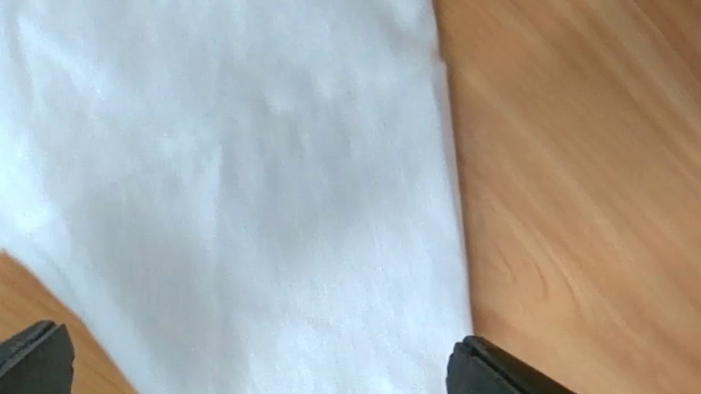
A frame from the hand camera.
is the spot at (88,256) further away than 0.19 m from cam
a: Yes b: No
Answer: a
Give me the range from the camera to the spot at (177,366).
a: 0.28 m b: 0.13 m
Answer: a
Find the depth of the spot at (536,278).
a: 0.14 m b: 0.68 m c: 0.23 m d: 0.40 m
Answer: c
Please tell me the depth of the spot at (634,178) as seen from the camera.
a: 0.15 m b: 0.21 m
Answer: b
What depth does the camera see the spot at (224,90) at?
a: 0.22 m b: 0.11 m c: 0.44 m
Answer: a
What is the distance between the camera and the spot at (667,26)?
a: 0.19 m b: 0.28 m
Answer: a
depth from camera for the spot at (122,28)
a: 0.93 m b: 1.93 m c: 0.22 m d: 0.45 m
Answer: c
